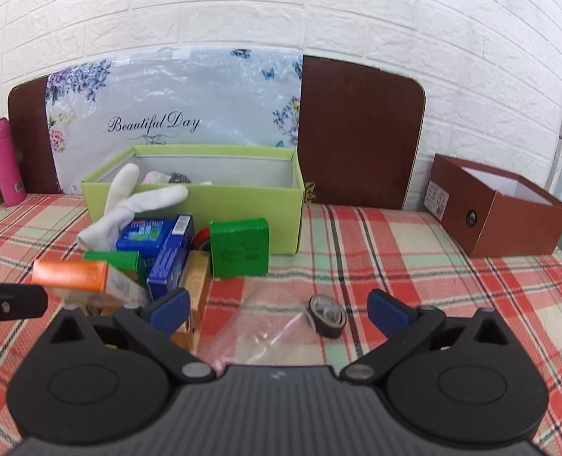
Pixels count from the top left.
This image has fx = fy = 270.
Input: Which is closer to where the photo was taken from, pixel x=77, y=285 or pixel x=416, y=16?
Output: pixel x=77, y=285
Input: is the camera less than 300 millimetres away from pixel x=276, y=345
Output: Yes
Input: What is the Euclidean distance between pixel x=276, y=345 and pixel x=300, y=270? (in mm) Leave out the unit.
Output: 106
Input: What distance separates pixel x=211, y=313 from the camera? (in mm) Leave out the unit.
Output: 255
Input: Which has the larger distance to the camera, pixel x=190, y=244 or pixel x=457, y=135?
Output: pixel x=457, y=135
